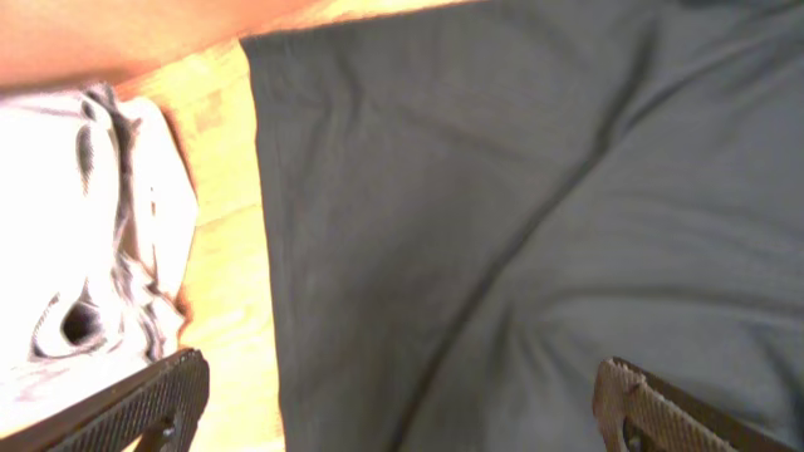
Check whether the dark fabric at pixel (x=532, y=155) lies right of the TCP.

yes

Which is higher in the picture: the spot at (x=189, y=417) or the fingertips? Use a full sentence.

In the picture, the fingertips appear higher than the spot at (x=189, y=417).

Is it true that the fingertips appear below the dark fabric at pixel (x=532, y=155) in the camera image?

Yes.

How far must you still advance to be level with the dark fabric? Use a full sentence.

The axial distance from the jaws to the dark fabric is 259 millimetres.

